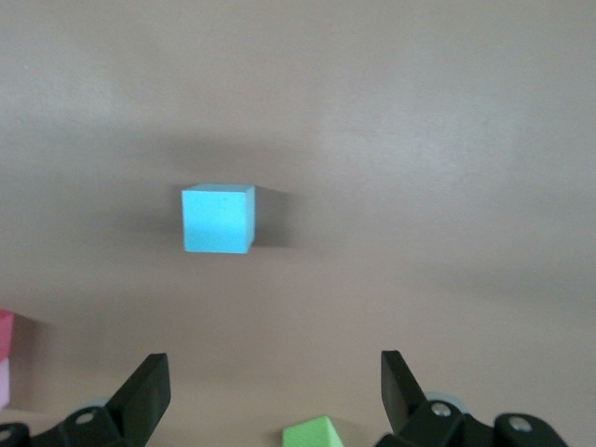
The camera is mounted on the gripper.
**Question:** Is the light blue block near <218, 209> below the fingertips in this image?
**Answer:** Nope.

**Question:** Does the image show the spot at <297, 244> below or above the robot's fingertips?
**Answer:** Above.

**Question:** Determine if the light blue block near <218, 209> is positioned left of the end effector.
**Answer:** yep

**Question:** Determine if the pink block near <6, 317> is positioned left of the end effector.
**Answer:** yep

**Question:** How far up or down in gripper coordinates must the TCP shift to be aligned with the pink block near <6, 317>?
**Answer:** 7.6 cm down.

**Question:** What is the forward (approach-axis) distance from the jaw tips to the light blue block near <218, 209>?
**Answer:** Approximately 17.8 cm.

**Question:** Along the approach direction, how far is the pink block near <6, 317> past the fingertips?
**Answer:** Approximately 24.7 cm.

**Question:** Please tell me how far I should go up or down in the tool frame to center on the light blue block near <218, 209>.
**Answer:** 5.3 cm up.

